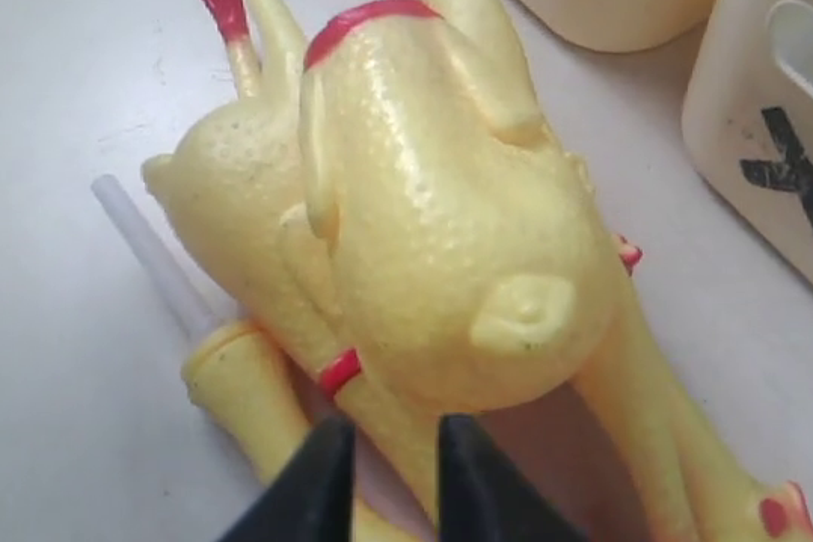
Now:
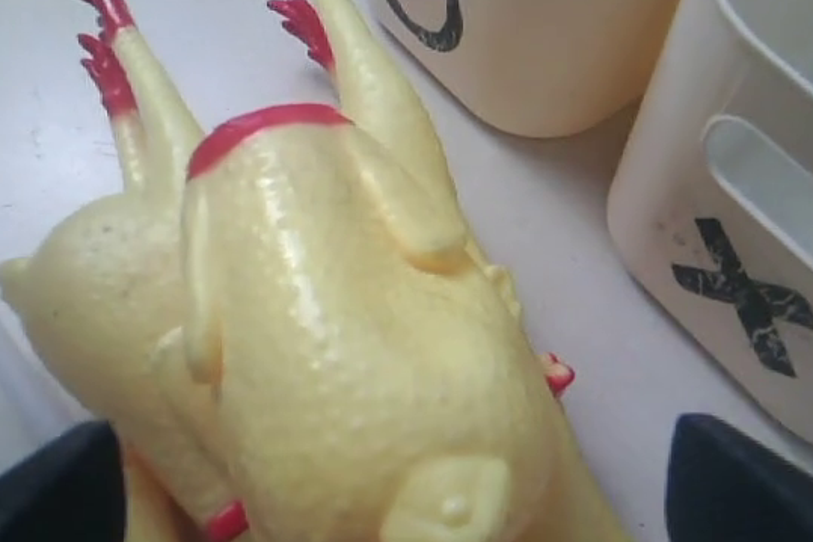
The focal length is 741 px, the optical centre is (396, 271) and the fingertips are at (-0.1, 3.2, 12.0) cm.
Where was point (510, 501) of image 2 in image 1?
[576, 313]
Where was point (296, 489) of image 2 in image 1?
[402, 301]
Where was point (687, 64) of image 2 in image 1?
out of view
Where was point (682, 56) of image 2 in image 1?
out of view
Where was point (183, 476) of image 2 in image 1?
[300, 335]
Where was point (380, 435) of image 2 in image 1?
[469, 254]
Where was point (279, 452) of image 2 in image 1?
[388, 273]
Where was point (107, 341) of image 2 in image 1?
[238, 218]
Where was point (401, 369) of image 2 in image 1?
[486, 207]
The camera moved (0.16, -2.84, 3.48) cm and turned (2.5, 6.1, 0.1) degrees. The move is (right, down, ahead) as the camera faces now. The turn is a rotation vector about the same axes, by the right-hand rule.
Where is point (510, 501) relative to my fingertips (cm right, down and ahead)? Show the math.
Same point in image 1: (576, 313)
Lens distortion: small
Corrected for the turn = (576, 313) rotated by (-2.5, -6.1, -0.1) degrees = (495, 344)
Parallax in y = 344 − 501 = -157 px
Pixels from centre = 344 − 271 = 73 px
Depth = (focal length × move down − pixels from centre × move ahead) ÷ parallax = (741 × (-2.84) − 73 × 3.48) ÷ (-157) = (-2104.44 − 254.04) ÷ (-157) = -2358.48 ÷ (-157) = 15.0 cm
Right of the camera = (x − centre x) × depth ÷ focal length = (510 − 396) × 15.0 ÷ 741 = 2.3 cm
Down from the camera = (y − centre y) × depth ÷ focal length = (501 − 271) × 15.0 ÷ 741 = 4.7 cm
Offset = (right, down, depth) − fingertips = (2.3, 4.7, 15.0) − (-0.1, 3.2, 12.0) = (2.4, 1.5, 3.0) cm
Between the fingers? no
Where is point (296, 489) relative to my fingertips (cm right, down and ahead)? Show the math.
Same point in image 1: (402, 301)
Lens distortion: small
Corrected for the turn = (402, 301) rotated by (-2.5, -6.1, -0.1) degrees = (323, 334)
Parallax in y = 334 − 489 = -155 px
Pixels from centre = 334 − 271 = 63 px
Depth = (focal length × move down − pixels from centre × move ahead) ÷ parallax = (741 × (-2.84) − 63 × 3.48) ÷ (-155) = (-2104.44 − 219.24) ÷ (-155) = -2323.68 ÷ (-155) = 15.0 cm
Right of the camera = (x − centre x) × depth ÷ focal length = (296 − 396) × 15.0 ÷ 741 = -2.0 cm
Down from the camera = (y − centre y) × depth ÷ focal length = (489 − 271) × 15.0 ÷ 741 = 4.4 cm
Offset = (right, down, depth) − fingertips = (-2.0, 4.4, 15.0) − (-0.1, 3.2, 12.0) = (-1.9, 1.2, 3.0) cm
Between the fingers? no
